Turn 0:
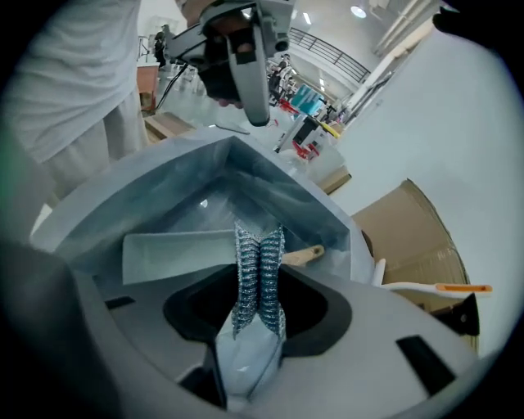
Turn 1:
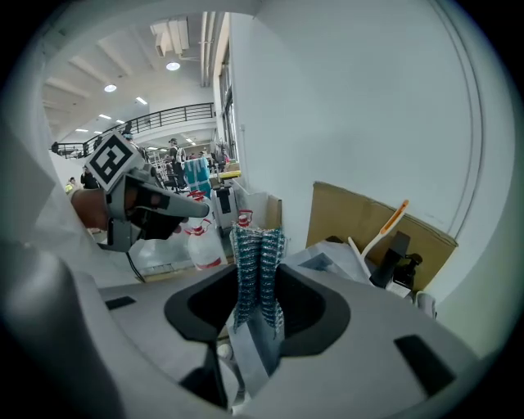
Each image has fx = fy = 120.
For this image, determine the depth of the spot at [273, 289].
approximately 9.1 cm
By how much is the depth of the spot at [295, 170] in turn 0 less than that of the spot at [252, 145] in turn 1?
115.2 cm
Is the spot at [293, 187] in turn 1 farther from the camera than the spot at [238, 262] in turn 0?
yep
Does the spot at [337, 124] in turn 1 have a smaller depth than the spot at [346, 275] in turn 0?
nope
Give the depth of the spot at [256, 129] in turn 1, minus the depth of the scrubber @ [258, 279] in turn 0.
109.1 cm
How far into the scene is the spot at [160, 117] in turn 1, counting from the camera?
approximately 385.3 cm
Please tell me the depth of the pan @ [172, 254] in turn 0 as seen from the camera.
approximately 17.4 cm
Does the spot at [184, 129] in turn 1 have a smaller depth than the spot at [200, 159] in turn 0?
nope
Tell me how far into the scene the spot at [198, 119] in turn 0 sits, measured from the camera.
approximately 116.5 cm
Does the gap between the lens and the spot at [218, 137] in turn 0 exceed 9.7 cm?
yep
